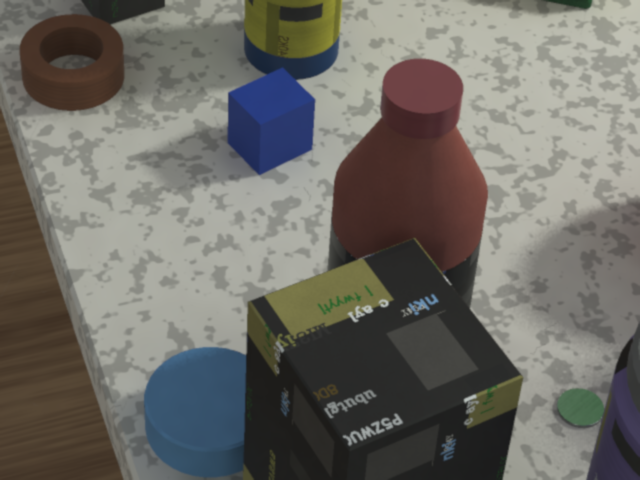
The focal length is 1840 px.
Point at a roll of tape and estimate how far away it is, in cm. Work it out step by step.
Location: (78, 81)
Opposite edges: (21, 64), (123, 60)
Size in pixels = √((123 - 21)² + (64 - 60)²) = 102 px
Actual size ≈ 5.1 cm
Depth = focal length · actual size / size in pixels = 1840 · 5.1 / 102 = 92.0 cm
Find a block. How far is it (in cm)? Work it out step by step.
Location: (270, 121)
Opposite edges: (252, 81), (290, 159)
Size in pixels = √((290 - 252)² + (159 - 81)²) = 87 px
Actual size ≈ 4.2 cm
Depth = focal length · actual size / size in pixels = 1840 · 4.2 / 87 = 88.8 cm
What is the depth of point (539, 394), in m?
0.809
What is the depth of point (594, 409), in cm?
80.2
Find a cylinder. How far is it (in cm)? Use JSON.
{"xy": [198, 411], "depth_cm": 76.8}
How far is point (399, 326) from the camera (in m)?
0.662
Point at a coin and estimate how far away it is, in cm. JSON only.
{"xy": [580, 408], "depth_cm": 80.2}
